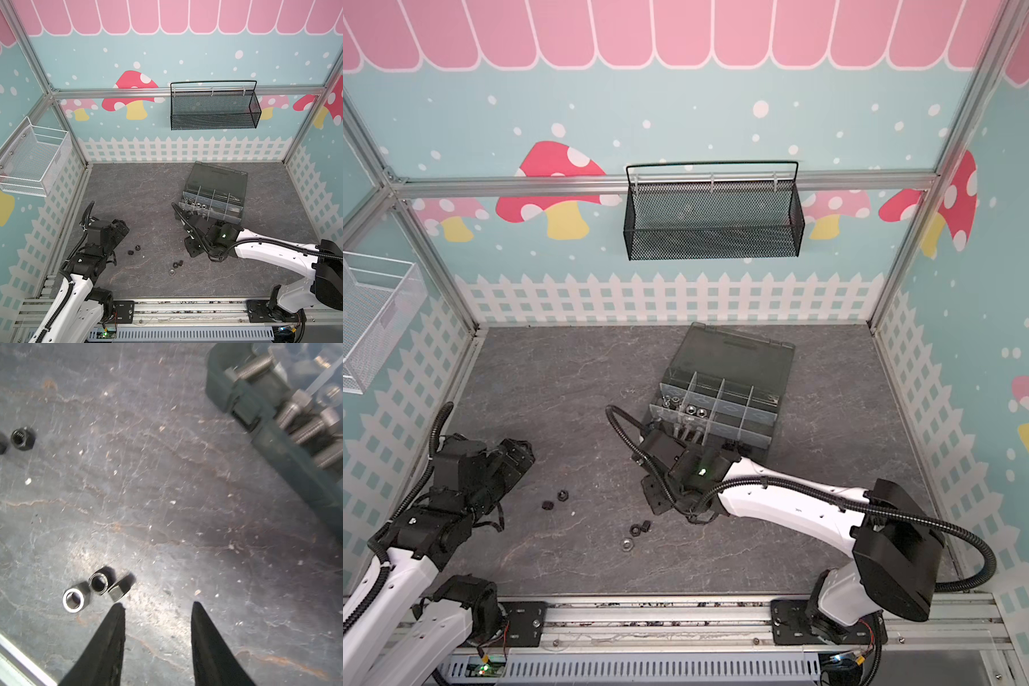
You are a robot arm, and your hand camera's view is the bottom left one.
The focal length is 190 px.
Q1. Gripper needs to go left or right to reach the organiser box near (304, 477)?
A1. Right.

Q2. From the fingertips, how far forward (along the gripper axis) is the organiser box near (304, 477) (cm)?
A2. 9 centimeters.

